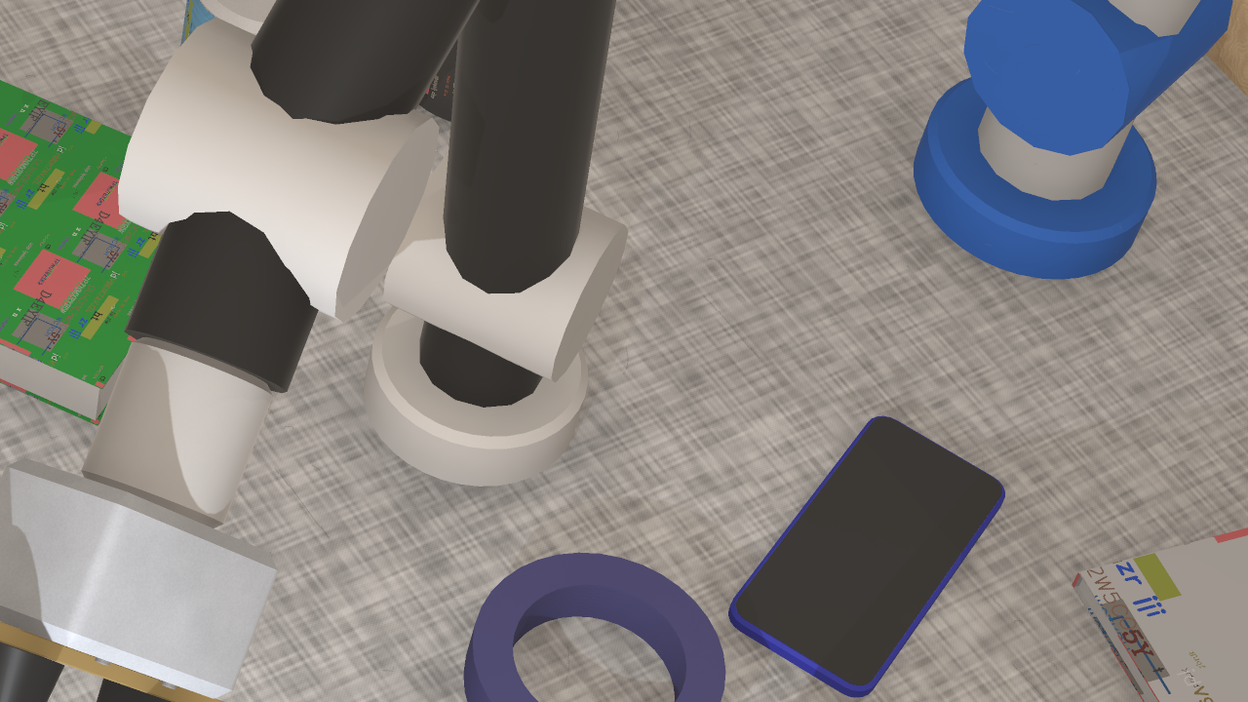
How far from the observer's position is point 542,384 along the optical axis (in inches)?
57.60

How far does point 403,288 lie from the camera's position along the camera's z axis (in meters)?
1.40

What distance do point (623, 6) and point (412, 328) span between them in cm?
29.5

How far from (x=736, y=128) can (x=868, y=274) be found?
0.362ft

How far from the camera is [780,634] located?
143.2cm

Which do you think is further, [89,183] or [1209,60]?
[1209,60]

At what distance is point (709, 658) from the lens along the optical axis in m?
1.40

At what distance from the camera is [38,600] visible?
3.395 feet

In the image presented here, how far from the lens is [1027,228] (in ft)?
5.23

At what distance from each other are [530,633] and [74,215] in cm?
29.0

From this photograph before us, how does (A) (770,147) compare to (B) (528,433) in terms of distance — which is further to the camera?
(A) (770,147)

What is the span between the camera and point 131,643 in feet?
3.43

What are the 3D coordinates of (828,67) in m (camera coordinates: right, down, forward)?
(0.107, -0.148, 1.692)

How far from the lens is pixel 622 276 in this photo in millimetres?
1565

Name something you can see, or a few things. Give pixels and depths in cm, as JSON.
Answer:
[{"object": "phone", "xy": [867, 556], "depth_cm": 147.1}]

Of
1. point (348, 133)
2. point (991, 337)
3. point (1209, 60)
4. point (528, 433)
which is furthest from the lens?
point (1209, 60)

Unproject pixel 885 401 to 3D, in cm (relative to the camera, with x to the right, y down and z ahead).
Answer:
(12.5, 2.4, 154.7)

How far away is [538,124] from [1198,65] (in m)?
0.61
